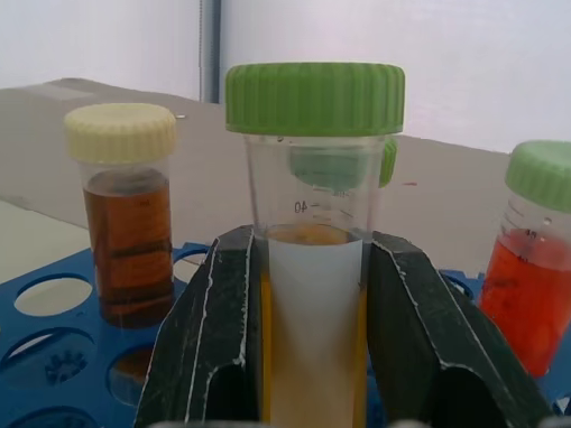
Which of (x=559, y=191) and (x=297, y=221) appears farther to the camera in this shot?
(x=559, y=191)

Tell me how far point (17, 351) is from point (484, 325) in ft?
0.471

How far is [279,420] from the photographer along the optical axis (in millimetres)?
90

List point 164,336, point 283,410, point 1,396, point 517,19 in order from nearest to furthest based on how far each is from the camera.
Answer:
point 164,336 < point 283,410 < point 1,396 < point 517,19

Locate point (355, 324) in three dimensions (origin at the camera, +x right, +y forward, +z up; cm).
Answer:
(1.3, 8.6, -2.1)

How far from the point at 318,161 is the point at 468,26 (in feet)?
2.700

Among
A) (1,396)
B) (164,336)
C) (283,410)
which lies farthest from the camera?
(1,396)

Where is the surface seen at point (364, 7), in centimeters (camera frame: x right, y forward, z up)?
(14.8, 81.2, 38.9)

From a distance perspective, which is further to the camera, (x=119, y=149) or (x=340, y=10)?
(x=340, y=10)

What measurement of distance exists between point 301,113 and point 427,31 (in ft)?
2.714

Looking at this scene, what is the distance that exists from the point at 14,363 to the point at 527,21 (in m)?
0.850

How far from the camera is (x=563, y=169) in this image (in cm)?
12.4

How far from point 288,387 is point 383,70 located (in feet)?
0.202

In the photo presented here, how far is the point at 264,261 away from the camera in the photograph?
8.4 centimetres

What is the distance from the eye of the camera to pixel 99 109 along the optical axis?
0.142m

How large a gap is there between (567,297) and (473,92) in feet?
2.444

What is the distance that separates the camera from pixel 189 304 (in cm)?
6.7

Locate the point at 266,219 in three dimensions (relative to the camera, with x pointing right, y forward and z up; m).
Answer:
(-0.003, 0.081, -0.001)

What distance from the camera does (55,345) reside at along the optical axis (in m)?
0.149

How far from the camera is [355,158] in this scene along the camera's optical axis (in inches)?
2.90

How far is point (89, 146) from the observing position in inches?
5.09

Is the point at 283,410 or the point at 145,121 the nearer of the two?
the point at 283,410

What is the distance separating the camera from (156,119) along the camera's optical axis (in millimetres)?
137
